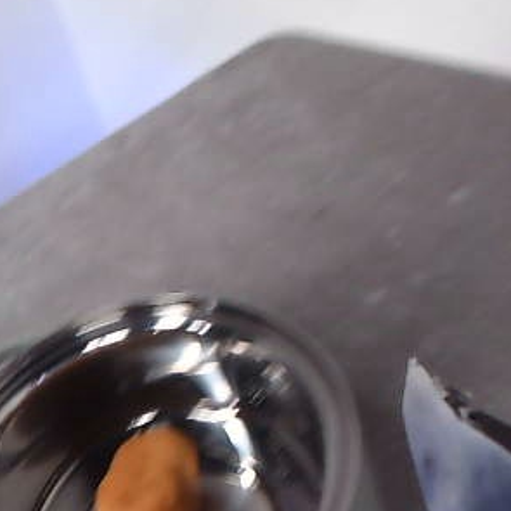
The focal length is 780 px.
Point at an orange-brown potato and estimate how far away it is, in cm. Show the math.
Location: (149, 492)
Edges: (96, 507), (200, 507)
Size in pixels = 200 - 96 = 104 px
Real size ≈ 5.9 cm
Depth = focal length × real size / size in pixels = 780 × 5.9 / 104 = 44.2 cm
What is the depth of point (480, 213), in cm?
67.8
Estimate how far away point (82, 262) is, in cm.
79.0
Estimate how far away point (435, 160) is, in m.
0.752
